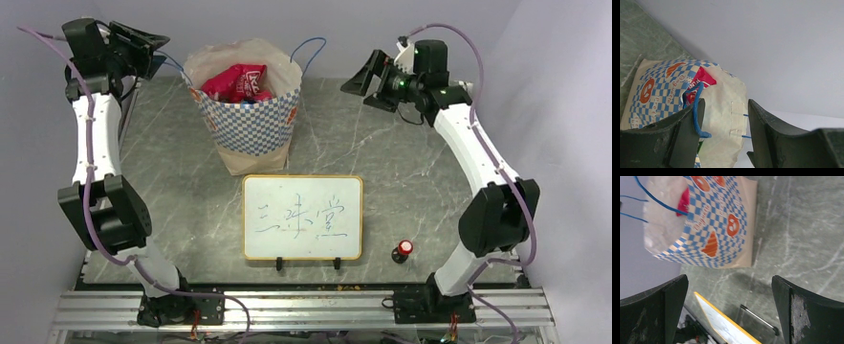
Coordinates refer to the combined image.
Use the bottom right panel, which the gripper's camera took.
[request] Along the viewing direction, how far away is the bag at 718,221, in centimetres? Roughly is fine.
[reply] 28 cm
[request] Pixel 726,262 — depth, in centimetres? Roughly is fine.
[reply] 38 cm
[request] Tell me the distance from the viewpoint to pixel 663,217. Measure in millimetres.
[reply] 456 mm
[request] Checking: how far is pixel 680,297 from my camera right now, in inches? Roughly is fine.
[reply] 5 in
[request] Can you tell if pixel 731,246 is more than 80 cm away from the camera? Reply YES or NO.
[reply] NO
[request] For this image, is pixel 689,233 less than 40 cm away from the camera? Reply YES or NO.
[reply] YES
